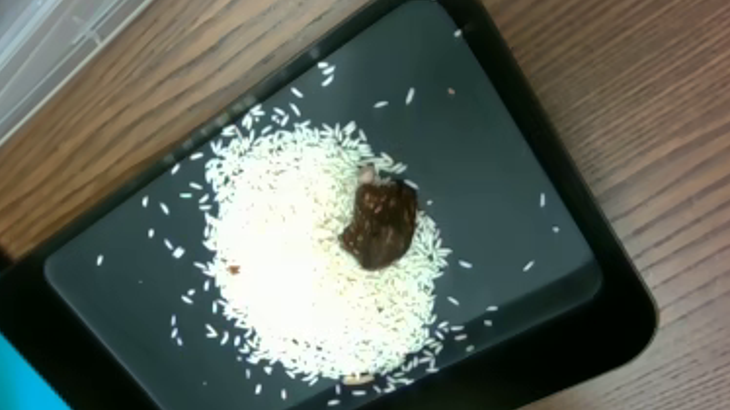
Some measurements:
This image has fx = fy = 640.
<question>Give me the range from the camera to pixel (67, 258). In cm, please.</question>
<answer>32.3 cm</answer>
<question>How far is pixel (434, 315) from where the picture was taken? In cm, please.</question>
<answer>32.5 cm</answer>
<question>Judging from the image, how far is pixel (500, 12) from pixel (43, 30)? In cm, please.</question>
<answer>19.8 cm</answer>
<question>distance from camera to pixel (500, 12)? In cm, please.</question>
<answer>27.6 cm</answer>
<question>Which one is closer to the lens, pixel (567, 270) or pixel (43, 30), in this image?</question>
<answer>pixel (43, 30)</answer>
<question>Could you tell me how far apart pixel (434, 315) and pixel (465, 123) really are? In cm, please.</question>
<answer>9.8 cm</answer>
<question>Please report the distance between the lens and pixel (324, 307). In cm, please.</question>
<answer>32.5 cm</answer>
